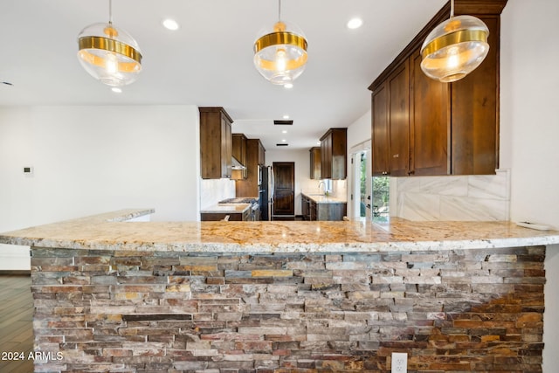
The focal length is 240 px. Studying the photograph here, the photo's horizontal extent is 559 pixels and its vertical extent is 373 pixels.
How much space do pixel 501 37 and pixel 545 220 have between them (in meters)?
1.16

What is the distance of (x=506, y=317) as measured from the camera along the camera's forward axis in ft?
4.16

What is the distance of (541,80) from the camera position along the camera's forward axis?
1.28 meters

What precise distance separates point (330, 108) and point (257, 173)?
3474mm

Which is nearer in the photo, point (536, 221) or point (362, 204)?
point (536, 221)

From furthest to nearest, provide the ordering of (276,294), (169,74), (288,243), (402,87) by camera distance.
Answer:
(169,74), (402,87), (276,294), (288,243)

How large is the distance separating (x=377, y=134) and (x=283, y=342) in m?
2.25

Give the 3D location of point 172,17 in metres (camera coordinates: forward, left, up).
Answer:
(1.62, 0.73, 1.16)

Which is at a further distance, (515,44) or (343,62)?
(343,62)

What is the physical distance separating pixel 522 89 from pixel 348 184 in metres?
3.66

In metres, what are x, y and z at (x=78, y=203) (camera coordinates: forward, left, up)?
(3.55, 3.02, -0.25)

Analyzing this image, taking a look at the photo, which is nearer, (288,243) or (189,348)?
(288,243)

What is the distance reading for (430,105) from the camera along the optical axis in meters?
1.72

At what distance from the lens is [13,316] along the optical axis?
8.61ft

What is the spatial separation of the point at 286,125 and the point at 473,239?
4.08 meters

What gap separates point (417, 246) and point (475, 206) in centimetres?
106

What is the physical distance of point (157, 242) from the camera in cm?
106

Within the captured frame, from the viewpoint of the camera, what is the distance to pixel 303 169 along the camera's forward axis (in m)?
8.98

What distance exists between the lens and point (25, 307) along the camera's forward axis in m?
2.80

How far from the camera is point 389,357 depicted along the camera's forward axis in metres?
1.28

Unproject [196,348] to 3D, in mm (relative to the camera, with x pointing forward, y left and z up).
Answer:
(1280, 451, -874)

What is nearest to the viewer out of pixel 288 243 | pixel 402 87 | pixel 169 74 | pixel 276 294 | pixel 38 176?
pixel 288 243

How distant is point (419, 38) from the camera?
1.78m
